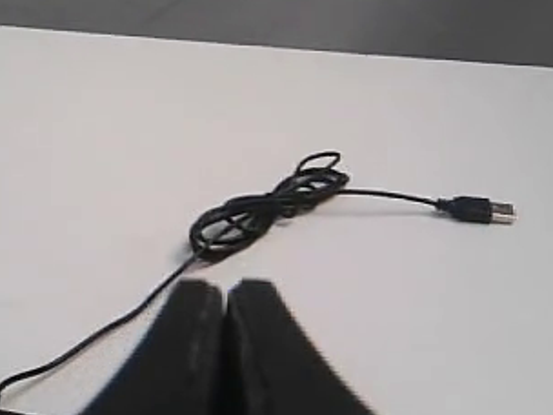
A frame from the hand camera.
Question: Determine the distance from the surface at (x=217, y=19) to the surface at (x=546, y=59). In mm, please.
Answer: 363 mm

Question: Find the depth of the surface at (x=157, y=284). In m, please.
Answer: 0.395 m

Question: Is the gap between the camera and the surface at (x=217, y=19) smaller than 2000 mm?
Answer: yep

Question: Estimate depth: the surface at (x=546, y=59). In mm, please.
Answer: 998 mm

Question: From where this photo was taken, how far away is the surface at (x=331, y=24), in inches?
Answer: 38.7 in

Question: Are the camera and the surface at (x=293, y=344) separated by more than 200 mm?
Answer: nope

